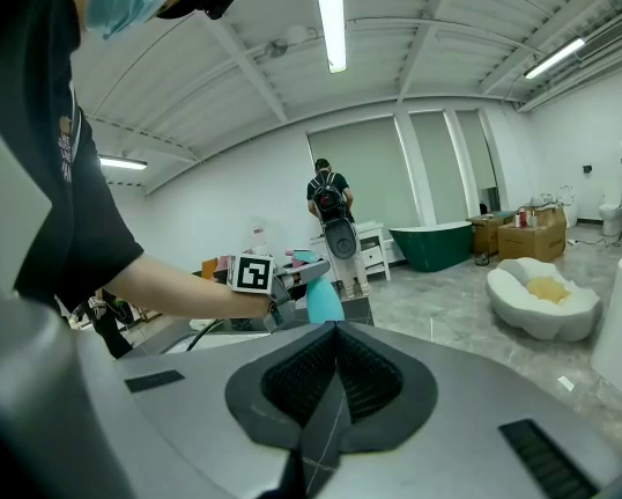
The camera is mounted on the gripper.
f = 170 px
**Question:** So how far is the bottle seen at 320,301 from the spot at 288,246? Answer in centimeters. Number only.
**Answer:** 262.6

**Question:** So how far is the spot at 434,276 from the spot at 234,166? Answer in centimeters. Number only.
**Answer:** 366.3

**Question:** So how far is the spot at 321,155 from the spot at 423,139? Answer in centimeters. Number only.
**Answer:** 181.4

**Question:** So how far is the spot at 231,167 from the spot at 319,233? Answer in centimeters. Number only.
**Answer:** 201.6

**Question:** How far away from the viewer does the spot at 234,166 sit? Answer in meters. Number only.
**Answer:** 2.887

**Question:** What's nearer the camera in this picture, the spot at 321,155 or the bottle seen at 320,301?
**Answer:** bottle seen at 320,301

